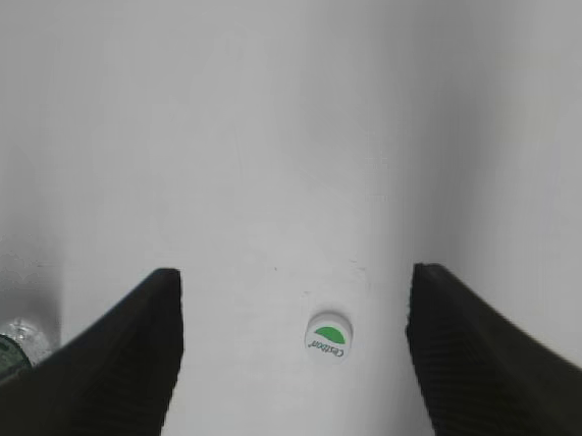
Could you estimate how far the surface at [174, 13] is from the camera? Answer in a sentence.
The camera's distance to the surface at [174, 13] comes out to 329 millimeters.
How far from the camera would you say the surface at [424, 302] is? Answer in a sentence.
Relative to the camera, the surface at [424, 302] sits at a depth of 108 millimeters.
Along the viewing direction, how far away is the surface at [300, 374]? Answer in a sentence.
Looking through the camera, the surface at [300, 374] is about 352 millimeters away.
How much distance lies between the surface at [85, 36] and the surface at [286, 311], point to point? Answer in a sentence.
The segment joining the surface at [85, 36] and the surface at [286, 311] has a length of 231 millimeters.
From the camera, how far is the surface at [538, 141]? Answer in a sentence.
The depth of the surface at [538, 141] is 312 millimeters.
distance the surface at [538, 141] and the surface at [174, 13]
Reply in plain English.
Straight-line distance, the surface at [538, 141] to the surface at [174, 13]: 249 millimeters.
distance camera the surface at [285, 425]
Answer in a sentence.
The camera is separated from the surface at [285, 425] by 358 millimeters.
